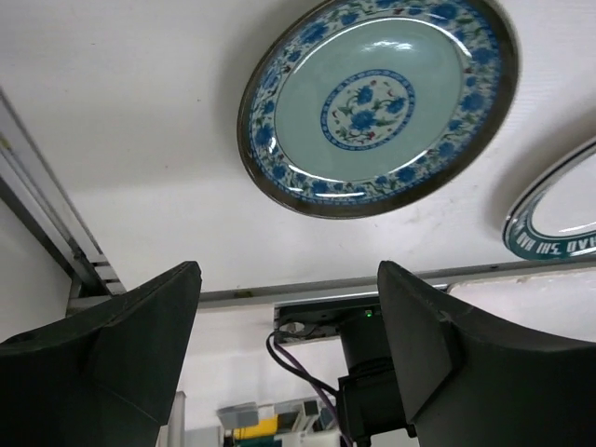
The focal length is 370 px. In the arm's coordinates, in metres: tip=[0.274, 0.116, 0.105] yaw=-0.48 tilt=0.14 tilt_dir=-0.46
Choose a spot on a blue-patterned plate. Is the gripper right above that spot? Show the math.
Blue-patterned plate: at (372, 103)
Going straight down, the gripper lands at: (268, 141)
Gap right in the picture ≈ 0.061 m
Gap up in the picture ≈ 0.014 m
Picture right, in the arm's axes = (cos(yaw), sin(yaw)) = (cos(-0.48), sin(-0.48)) = (0.887, -0.462)
Picture up, in the arm's axes = (-sin(yaw), cos(yaw)) = (0.462, 0.887)
Move = gap right × picture right + gap up × picture up = 0.061 × (0.887, -0.462) + 0.014 × (0.462, 0.887) = (0.061, -0.016) m
Goal = tip + move = (0.274, 0.116) + (0.061, -0.016) = (0.335, 0.100) m
Length of the move = √(0.061² + (-0.016)²) = 0.063 m
Lined up (within 0.02 m)? 0.063 ≥ 0.02, so no
